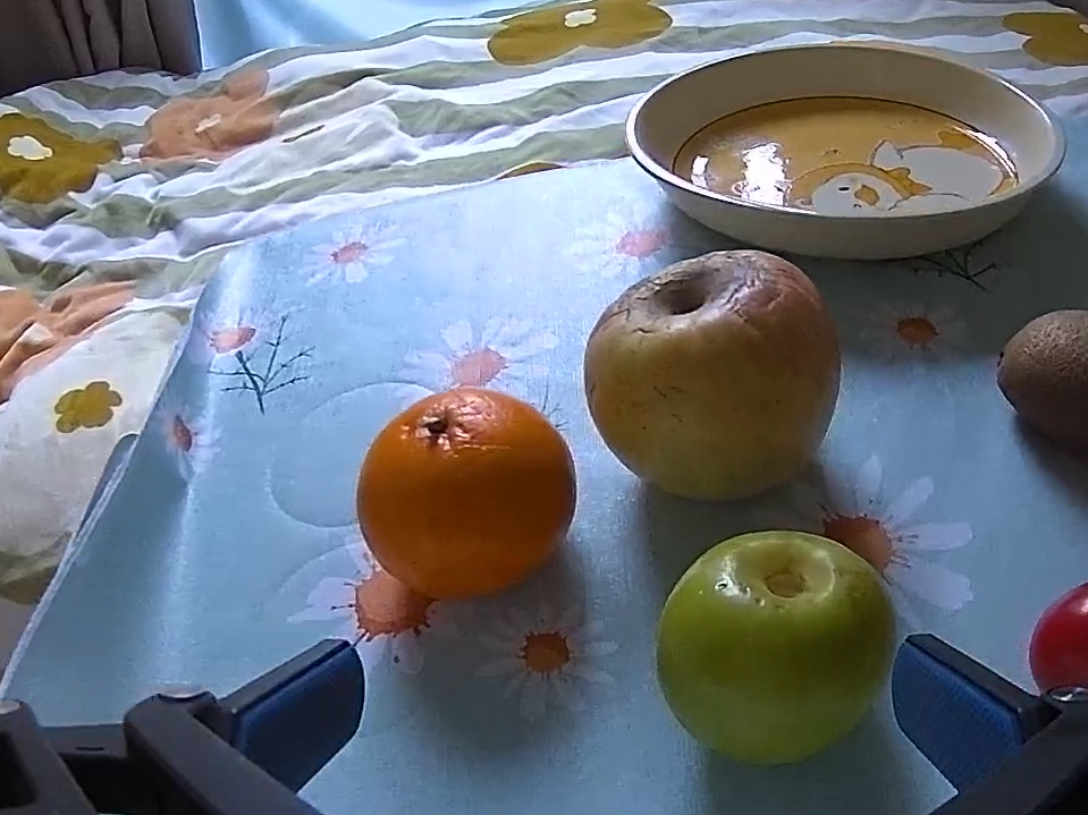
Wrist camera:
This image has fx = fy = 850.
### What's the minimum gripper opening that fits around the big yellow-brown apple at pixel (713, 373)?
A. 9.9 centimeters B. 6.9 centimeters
B. 6.9 centimeters

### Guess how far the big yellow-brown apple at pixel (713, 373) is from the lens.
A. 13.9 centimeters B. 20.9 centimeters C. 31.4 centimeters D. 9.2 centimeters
B. 20.9 centimeters

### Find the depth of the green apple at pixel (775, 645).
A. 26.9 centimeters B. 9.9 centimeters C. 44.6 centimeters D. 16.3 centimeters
D. 16.3 centimeters

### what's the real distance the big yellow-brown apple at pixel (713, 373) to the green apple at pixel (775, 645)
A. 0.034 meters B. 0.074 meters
B. 0.074 meters

